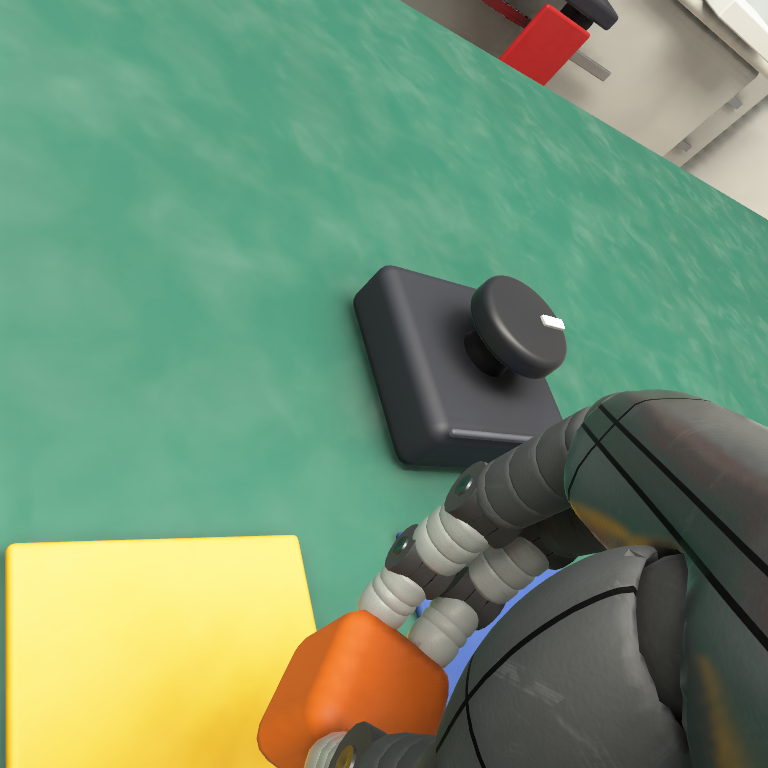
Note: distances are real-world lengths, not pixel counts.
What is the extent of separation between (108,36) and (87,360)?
204mm

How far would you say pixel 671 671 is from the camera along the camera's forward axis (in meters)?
0.068

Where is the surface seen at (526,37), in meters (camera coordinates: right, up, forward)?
(0.317, 0.771, 1.558)

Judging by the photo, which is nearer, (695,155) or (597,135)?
(597,135)

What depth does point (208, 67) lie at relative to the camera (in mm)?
401

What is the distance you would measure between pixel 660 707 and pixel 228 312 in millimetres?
268

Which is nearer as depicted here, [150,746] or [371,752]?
[371,752]

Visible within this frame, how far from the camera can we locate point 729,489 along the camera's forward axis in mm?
74

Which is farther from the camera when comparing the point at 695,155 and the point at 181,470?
the point at 695,155

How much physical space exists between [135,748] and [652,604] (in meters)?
0.176

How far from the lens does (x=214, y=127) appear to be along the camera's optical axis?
14.76 inches

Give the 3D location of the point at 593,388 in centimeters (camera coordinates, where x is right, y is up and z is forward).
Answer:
(14.3, -0.3, 47.8)

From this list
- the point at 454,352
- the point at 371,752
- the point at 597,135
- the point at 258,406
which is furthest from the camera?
the point at 597,135

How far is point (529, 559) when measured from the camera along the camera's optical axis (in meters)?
0.153

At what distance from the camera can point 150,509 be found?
0.240m

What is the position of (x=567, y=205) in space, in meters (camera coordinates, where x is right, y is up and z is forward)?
(0.165, 0.161, 0.630)

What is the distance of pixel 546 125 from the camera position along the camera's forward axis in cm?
71.2

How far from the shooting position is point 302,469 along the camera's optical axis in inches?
11.38

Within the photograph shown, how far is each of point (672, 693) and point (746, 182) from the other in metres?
2.798

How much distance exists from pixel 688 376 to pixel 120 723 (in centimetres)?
52.5

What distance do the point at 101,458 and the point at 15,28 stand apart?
22.0cm

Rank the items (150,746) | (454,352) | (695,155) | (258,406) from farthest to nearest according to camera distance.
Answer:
(695,155) → (454,352) → (258,406) → (150,746)

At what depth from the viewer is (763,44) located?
1.822 metres
